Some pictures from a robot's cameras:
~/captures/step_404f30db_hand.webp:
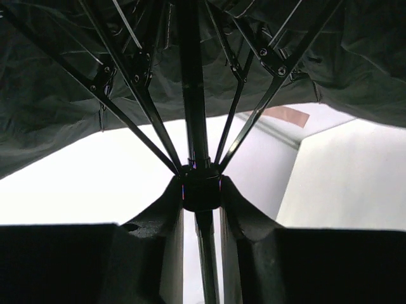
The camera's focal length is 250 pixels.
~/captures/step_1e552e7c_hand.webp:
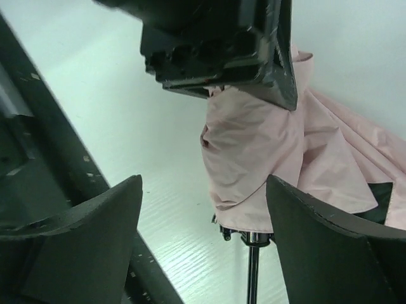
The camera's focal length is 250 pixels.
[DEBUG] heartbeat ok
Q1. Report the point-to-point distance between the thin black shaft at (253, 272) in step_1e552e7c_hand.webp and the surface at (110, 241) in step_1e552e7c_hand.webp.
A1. Around 17.1 cm.

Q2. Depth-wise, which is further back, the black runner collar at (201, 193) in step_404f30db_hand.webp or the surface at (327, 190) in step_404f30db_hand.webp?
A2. The surface at (327, 190) in step_404f30db_hand.webp is the farther one.

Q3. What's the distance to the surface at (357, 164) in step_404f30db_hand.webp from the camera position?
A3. 59.3 cm, roughly.

